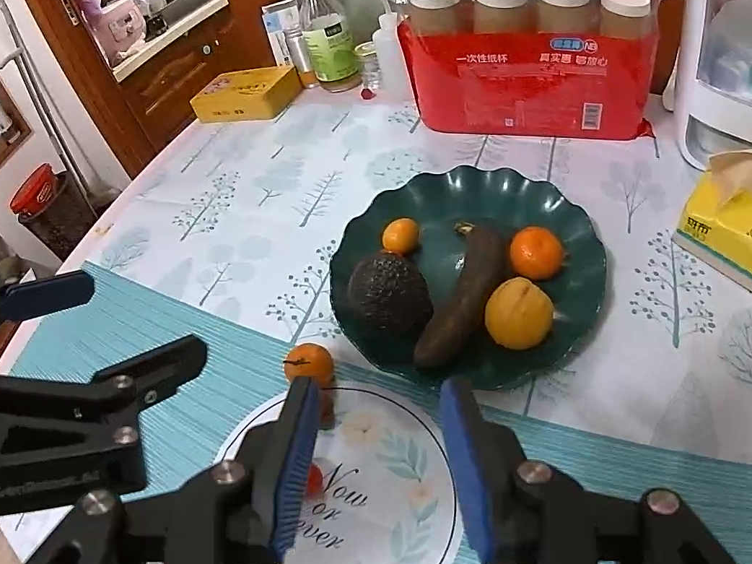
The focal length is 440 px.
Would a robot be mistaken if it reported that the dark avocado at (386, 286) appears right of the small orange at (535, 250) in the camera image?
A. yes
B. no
A

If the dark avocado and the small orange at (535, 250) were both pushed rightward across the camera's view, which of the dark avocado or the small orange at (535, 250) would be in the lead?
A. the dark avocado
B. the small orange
B

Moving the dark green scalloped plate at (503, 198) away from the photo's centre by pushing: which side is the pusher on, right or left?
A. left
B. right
A

